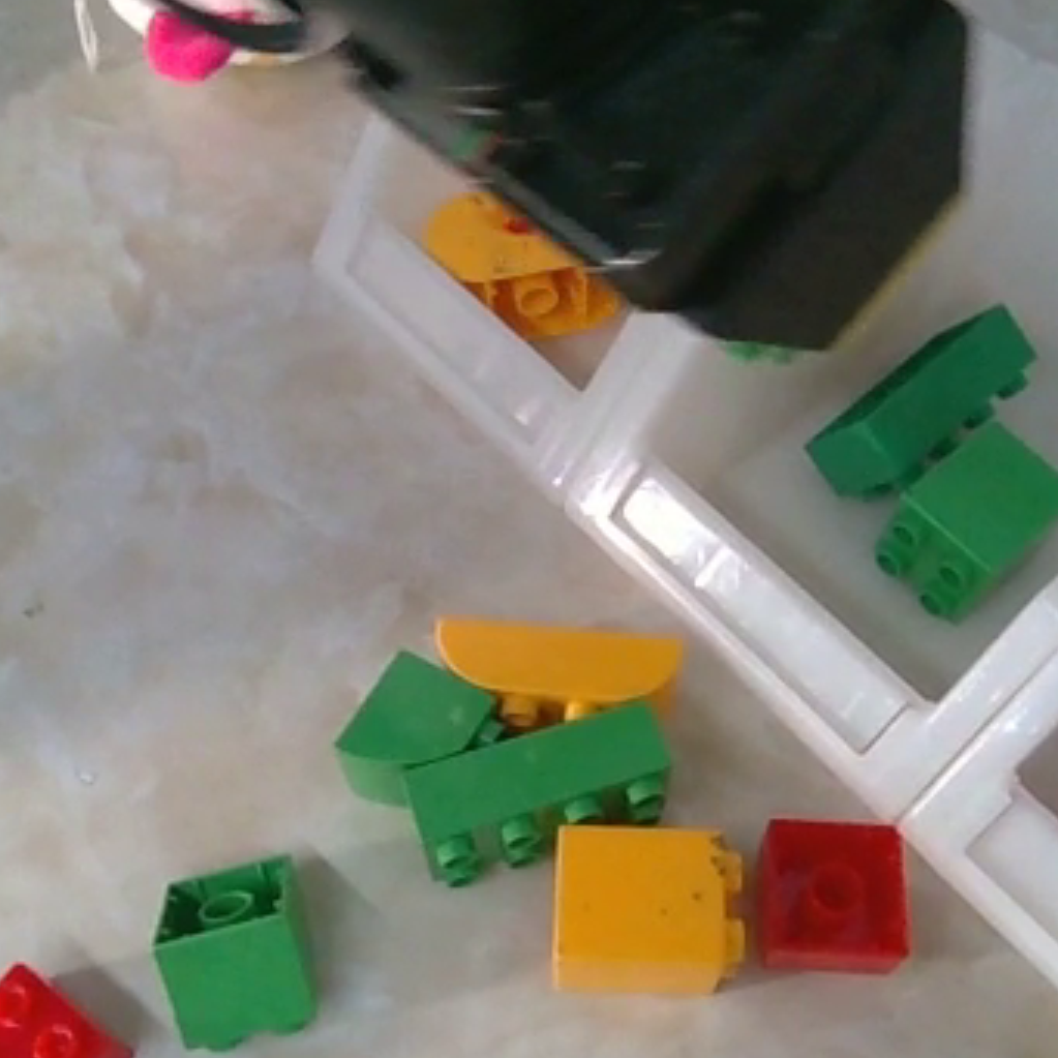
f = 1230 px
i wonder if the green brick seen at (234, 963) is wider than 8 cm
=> no
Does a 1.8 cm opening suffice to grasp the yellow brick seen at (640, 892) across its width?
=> no
